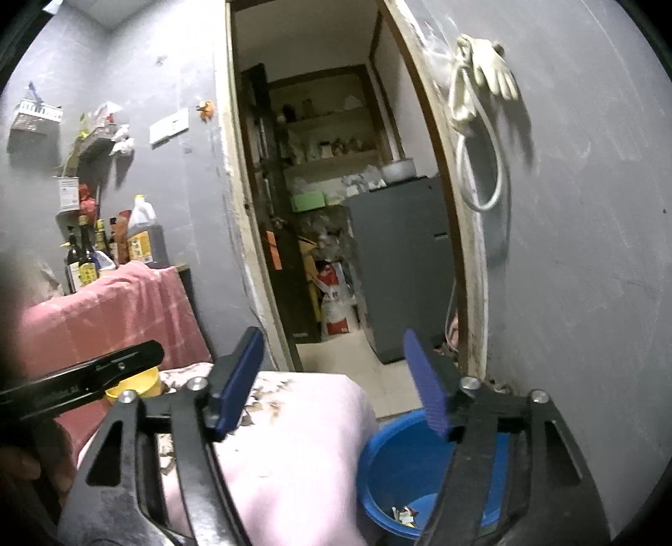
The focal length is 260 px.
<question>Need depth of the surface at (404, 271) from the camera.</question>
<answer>Maybe 1144 mm.</answer>
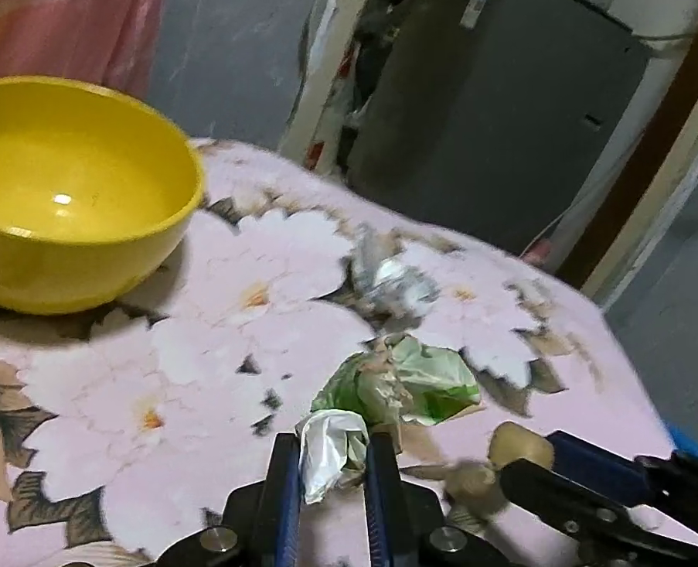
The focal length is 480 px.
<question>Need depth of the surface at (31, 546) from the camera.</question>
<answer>Maybe 103 mm.</answer>
